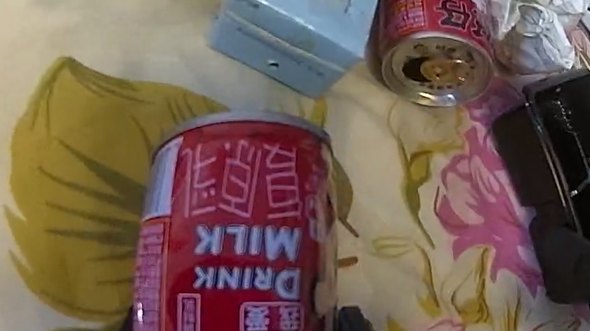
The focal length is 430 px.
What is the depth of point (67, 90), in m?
0.13
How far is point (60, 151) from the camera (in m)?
0.13
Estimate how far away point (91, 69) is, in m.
0.14
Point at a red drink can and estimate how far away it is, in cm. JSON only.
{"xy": [236, 245], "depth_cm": 8.6}
